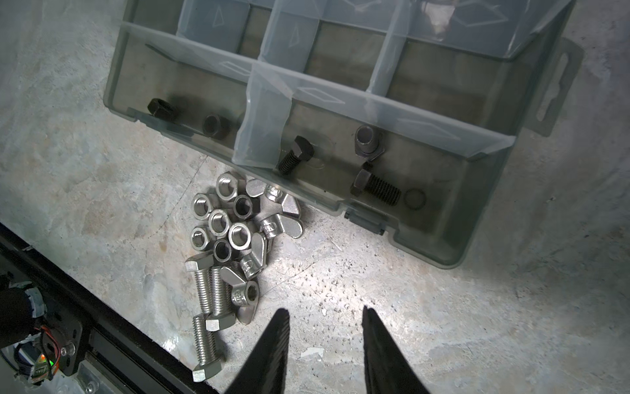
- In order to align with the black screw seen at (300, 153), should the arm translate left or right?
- It's left for the black screw seen at (300, 153).
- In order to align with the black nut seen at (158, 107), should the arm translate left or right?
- It's left for the black nut seen at (158, 107).
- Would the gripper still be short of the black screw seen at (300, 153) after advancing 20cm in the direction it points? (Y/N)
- N
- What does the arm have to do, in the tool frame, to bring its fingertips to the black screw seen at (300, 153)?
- Move the gripper 15mm left, 38mm up and 100mm forward.
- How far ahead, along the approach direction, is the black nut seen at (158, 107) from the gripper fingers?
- Estimated 161mm.
